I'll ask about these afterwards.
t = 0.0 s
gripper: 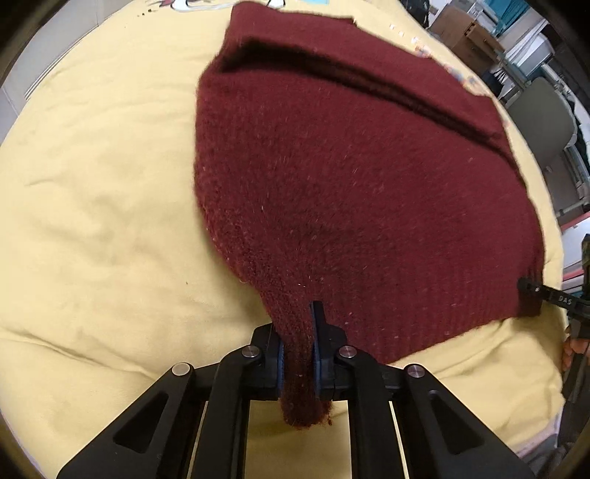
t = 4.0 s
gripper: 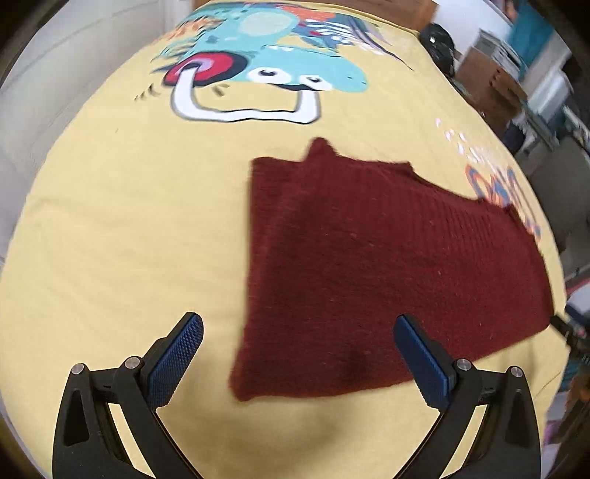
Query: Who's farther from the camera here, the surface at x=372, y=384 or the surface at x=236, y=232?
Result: surface at x=236, y=232
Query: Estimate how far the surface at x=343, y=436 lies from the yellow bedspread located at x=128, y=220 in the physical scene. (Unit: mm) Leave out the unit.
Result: 258
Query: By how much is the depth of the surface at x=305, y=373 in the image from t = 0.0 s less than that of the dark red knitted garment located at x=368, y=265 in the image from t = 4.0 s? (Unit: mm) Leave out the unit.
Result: 88
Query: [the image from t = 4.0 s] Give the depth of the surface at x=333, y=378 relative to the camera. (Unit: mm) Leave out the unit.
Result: 136
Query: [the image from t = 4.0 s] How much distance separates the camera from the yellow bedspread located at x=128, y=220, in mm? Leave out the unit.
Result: 167
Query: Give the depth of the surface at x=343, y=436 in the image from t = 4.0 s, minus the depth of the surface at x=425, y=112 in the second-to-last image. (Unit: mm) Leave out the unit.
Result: -22
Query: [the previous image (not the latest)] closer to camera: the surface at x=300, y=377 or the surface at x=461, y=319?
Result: surface at x=300, y=377
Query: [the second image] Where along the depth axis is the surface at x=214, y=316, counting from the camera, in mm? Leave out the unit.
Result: 150
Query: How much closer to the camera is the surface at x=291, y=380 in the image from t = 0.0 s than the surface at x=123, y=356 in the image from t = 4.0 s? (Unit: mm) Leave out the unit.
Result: 42
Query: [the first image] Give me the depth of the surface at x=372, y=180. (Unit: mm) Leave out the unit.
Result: 116
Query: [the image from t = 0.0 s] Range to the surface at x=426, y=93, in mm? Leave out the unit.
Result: 144
